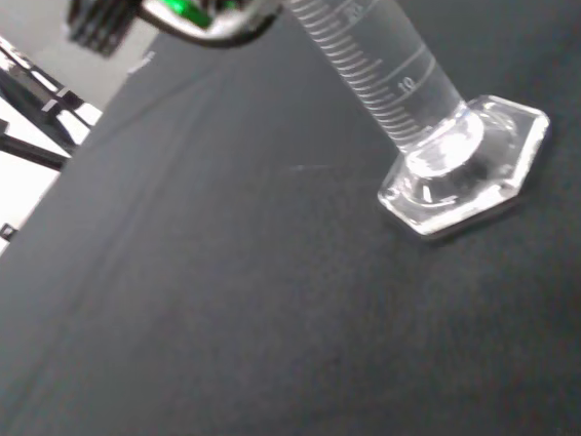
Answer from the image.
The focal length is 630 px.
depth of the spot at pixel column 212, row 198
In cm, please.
35.2
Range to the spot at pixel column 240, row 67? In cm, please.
48.3
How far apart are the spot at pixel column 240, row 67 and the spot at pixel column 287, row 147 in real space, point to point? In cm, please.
17.5
